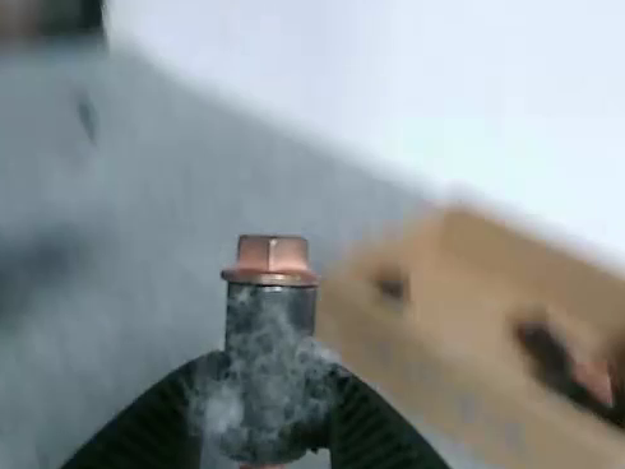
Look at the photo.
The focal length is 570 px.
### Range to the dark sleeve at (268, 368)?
10.9 centimeters.

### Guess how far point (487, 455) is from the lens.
25.7 centimeters.

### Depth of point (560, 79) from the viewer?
42.9 centimeters.

